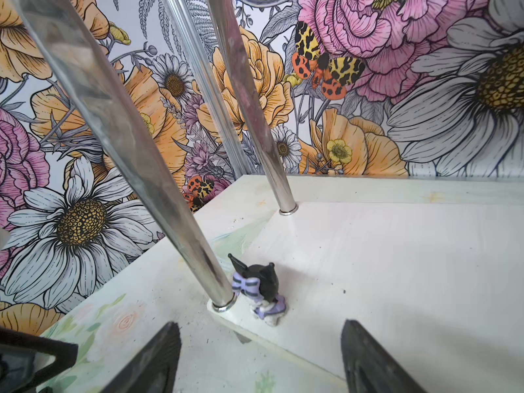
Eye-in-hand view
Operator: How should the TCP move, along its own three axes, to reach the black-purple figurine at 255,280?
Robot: left: 3 mm, down: 40 mm and forward: 71 mm
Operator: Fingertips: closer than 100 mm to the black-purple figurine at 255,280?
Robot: yes
